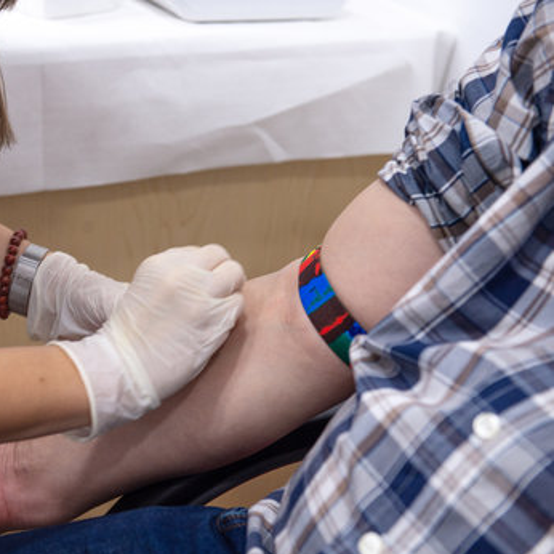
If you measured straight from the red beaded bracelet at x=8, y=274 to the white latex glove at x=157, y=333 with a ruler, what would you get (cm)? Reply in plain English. The distance from the red beaded bracelet at x=8, y=274 to the white latex glove at x=157, y=333 is 15.5 cm.
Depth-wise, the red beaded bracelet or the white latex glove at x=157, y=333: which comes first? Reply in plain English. Comparing the red beaded bracelet with the white latex glove at x=157, y=333, the nearer to the camera is the white latex glove.
